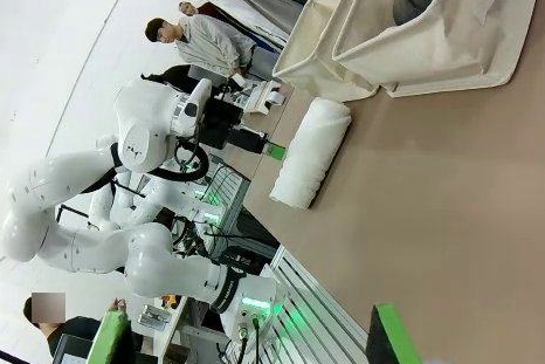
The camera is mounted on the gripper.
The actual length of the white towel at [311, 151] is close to 8 in.
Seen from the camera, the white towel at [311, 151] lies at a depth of 29 in.
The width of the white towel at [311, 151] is 3 in.
